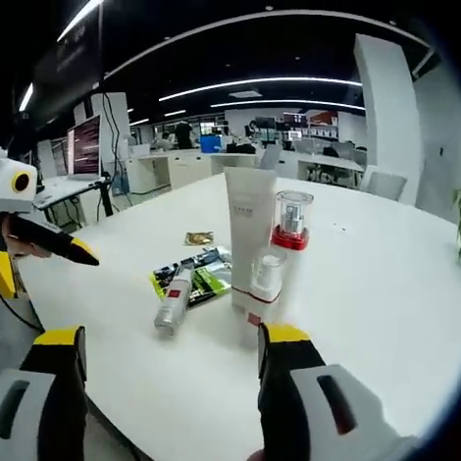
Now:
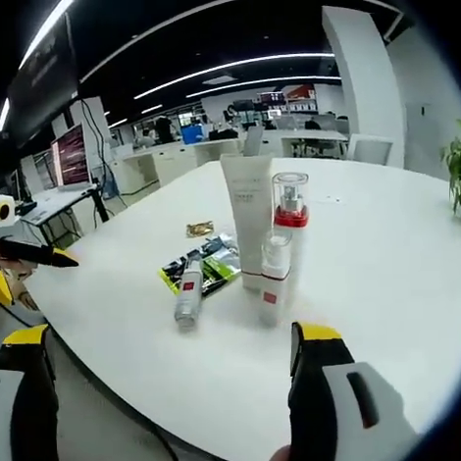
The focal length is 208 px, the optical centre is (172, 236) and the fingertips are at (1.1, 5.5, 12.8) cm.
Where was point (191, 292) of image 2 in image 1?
[175, 300]
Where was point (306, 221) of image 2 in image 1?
[305, 244]
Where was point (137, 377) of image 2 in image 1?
[108, 377]
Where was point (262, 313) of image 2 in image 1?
[245, 334]
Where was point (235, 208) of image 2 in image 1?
[233, 220]
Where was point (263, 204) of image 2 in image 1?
[262, 221]
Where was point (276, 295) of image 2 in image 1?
[260, 318]
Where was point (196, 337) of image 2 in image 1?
[174, 348]
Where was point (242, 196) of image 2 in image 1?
[242, 209]
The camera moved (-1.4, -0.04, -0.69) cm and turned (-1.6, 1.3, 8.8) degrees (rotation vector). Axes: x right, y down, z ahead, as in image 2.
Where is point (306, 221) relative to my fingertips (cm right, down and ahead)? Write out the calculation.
In image 1: (305, 244)
Lens distortion: too large to triangulate
Depth by eye: about 18.4 cm
Right of the camera: about 14.0 cm
Down from the camera: about -1.6 cm
From the fingertips = (right, down, depth) - fingertips = (14.0, -1.6, 18.4) - (1.1, 5.5, 12.8) = (12.9, -7.1, 5.6) cm
Between the fingers? no
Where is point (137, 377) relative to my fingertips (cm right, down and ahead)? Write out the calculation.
In image 1: (108, 377)
Lens distortion: too large to triangulate
Depth by eye: about 20.9 cm
Right of the camera: about -4.2 cm
Down from the camera: about 17.2 cm
From the fingertips = (right, down, depth) - fingertips = (-4.2, 17.2, 20.9) - (1.1, 5.5, 12.8) = (-5.3, 11.7, 8.1) cm
Between the fingers? no
